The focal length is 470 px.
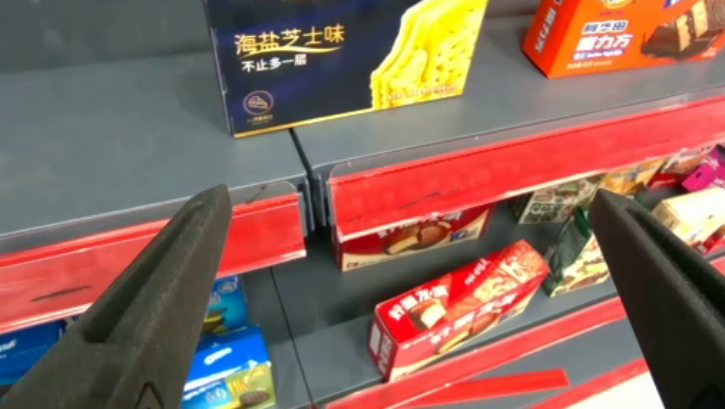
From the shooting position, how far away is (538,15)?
0.334 metres

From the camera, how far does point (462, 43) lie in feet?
0.926

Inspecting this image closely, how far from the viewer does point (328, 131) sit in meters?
0.283

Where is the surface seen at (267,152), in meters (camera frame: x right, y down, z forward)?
(-0.054, -0.029, 0.272)

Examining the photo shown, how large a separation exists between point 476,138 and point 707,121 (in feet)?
0.660

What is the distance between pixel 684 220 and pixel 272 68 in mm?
592

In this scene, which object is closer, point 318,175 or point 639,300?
point 639,300

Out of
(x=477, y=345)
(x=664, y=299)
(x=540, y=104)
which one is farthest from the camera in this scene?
(x=477, y=345)

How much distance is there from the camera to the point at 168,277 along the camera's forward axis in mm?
89

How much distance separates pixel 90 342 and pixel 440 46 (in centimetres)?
25.0

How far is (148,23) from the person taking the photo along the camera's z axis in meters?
0.364

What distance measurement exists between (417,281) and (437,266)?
4.4cm

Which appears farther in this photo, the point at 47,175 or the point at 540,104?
the point at 540,104

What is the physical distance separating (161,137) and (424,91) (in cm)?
16.3

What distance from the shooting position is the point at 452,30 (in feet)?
0.898

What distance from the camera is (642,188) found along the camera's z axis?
2.398 ft

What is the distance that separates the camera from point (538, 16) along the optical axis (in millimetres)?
334

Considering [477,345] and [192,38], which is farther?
[477,345]

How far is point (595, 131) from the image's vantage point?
30.9cm

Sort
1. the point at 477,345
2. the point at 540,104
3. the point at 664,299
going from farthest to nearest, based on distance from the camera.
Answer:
the point at 477,345 → the point at 540,104 → the point at 664,299

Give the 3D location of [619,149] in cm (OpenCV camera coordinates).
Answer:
(18.3, -3.9, 32.6)

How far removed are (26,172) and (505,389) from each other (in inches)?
37.40

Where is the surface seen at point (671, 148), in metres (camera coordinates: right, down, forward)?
(0.233, -0.042, 0.343)
